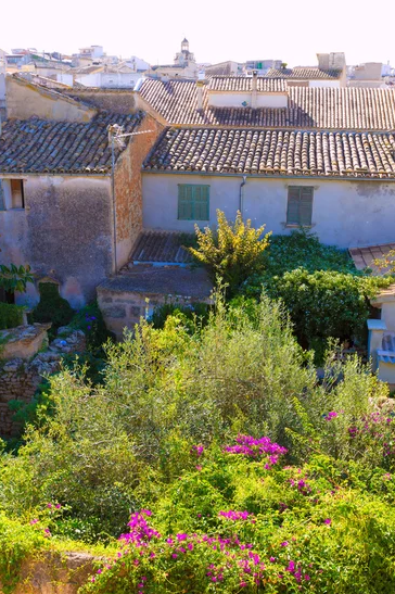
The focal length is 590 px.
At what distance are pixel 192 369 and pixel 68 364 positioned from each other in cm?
489

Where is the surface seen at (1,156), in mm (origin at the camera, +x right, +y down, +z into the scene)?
(-5043, -3605, 15057)

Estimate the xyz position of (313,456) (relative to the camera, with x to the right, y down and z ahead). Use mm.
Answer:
(1335, 1841, 6808)

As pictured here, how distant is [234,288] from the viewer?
1336cm

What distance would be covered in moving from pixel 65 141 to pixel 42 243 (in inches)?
110

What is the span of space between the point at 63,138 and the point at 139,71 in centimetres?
4890

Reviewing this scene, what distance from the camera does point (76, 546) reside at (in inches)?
231

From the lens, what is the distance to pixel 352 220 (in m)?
16.1

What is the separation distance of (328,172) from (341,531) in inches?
460

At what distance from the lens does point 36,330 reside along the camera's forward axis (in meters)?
12.6

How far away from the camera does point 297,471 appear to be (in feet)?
21.2

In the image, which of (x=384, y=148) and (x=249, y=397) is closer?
(x=249, y=397)

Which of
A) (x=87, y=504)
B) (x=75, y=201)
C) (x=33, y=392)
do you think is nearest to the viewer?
(x=87, y=504)

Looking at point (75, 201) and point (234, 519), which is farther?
point (75, 201)

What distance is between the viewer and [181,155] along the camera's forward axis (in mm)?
16605

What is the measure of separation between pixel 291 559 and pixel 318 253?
10967mm

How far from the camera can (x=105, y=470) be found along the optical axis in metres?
6.94

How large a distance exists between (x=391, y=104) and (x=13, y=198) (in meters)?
22.2

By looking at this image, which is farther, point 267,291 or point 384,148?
point 384,148

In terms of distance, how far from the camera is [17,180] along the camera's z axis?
15.9m

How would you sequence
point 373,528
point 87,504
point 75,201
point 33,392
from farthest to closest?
1. point 75,201
2. point 33,392
3. point 87,504
4. point 373,528

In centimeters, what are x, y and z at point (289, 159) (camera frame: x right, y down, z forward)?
(255, -383, 1623)

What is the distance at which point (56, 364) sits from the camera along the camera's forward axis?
12.4 meters
